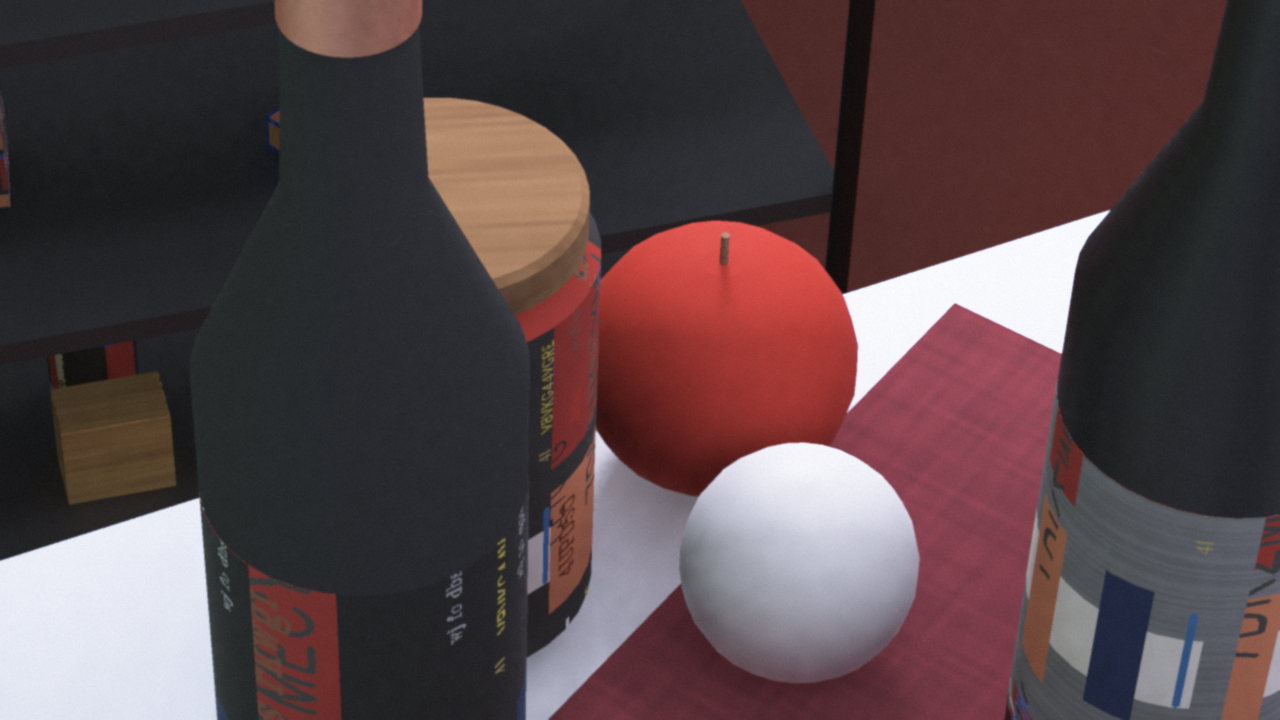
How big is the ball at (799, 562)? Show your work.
Physical size: about 6.4 cm
Edge pixels: (692, 509), (905, 616)
Apparent size = sqrt((905 - 692)^2 + (616 - 509)^2) = 238 px
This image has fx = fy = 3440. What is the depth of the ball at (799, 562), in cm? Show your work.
Distance from the camera = focal length * physical size / apparent size = 3440 * 6.4 / 238 = 92.5 cm
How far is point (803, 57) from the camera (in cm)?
268.6
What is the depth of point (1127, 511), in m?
0.803
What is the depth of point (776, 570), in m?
0.909
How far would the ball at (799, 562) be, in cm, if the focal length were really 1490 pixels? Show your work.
Distance from the camera = focal length * physical size / apparent size = 1490 * 6.4 / 238 = 40.1 cm
